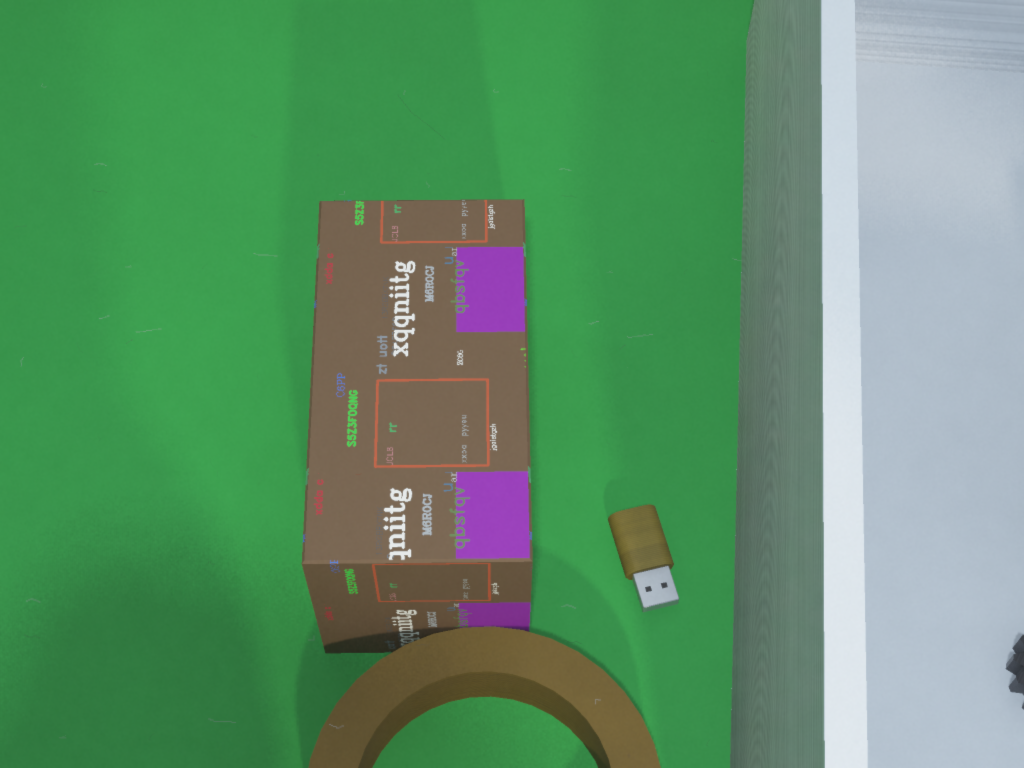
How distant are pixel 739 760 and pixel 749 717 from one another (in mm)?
22

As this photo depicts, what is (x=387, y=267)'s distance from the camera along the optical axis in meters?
0.52

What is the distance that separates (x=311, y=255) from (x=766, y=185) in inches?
6.59

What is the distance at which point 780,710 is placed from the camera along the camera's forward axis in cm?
41.6

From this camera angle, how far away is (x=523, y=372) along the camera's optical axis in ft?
1.63

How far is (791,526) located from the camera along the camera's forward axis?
16.62 inches

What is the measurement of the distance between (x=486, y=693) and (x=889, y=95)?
11.00 inches

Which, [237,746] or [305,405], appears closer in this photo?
[237,746]

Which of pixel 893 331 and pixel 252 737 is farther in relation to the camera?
pixel 893 331

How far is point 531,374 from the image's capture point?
1.912ft

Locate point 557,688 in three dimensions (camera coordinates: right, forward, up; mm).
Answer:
(14, 504, -91)

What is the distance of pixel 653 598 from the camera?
53.6 cm

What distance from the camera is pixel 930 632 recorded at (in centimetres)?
53.6

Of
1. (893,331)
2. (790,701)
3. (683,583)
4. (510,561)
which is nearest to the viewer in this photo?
(790,701)

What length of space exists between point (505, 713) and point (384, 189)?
20.3cm

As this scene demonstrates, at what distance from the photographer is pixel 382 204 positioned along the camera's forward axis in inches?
20.71

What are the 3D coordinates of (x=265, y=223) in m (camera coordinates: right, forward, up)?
(-0.090, 0.612, 0.058)
